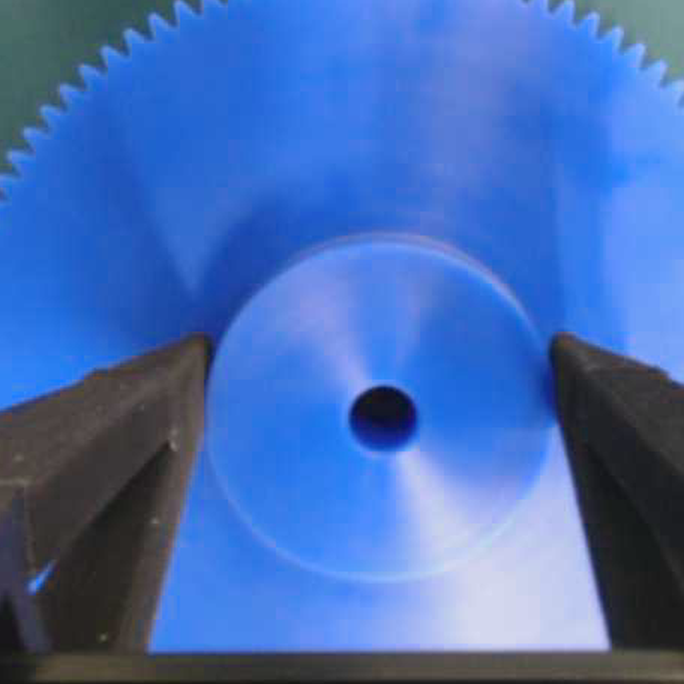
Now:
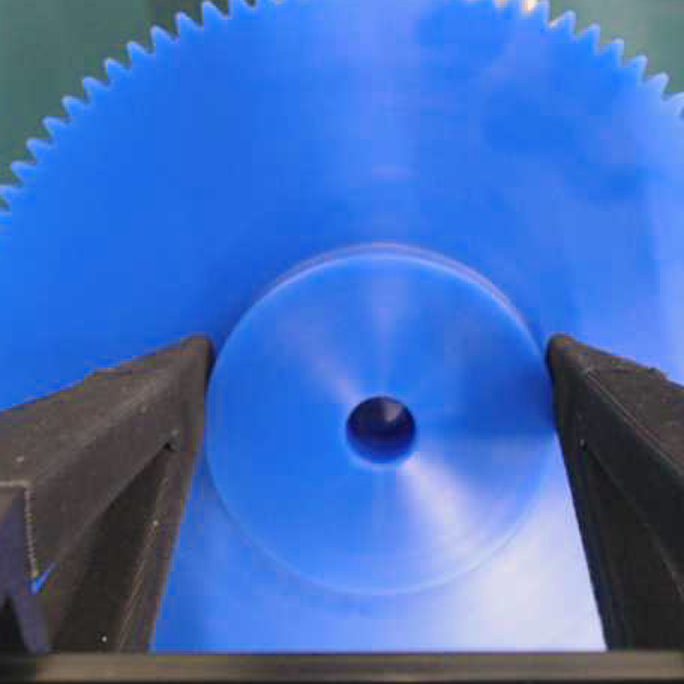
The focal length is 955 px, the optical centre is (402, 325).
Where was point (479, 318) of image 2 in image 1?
moved
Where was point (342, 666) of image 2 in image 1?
on the gripper
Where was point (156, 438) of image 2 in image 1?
on the gripper
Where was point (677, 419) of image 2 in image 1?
on the gripper
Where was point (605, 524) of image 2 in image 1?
on the gripper
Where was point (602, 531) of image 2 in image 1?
on the gripper
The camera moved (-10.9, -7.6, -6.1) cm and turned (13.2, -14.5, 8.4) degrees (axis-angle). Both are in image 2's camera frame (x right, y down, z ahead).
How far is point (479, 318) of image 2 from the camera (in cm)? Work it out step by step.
Match in image 1: it moved, so can't triangulate
Depth ≈ 15.4 cm
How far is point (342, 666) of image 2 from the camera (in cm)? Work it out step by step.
Match in image 1: it moves with the camera, so can't triangulate
Depth ≈ 7.6 cm
